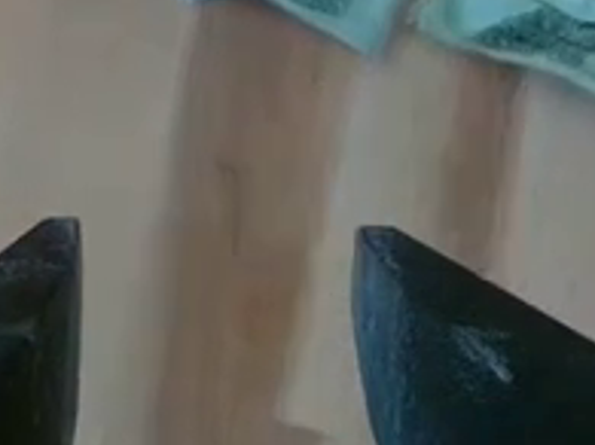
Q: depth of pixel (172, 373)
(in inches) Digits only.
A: 9.9
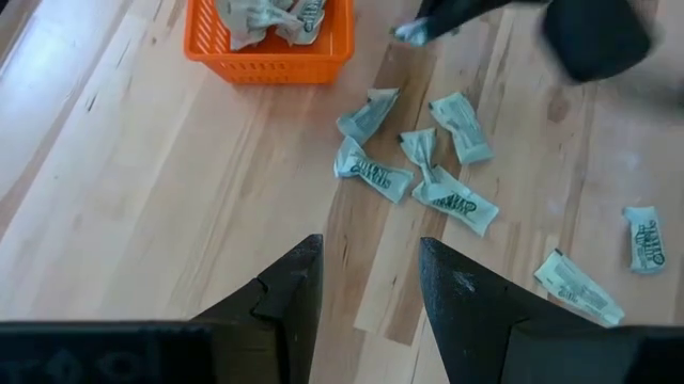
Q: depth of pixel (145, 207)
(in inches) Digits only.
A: 10.2
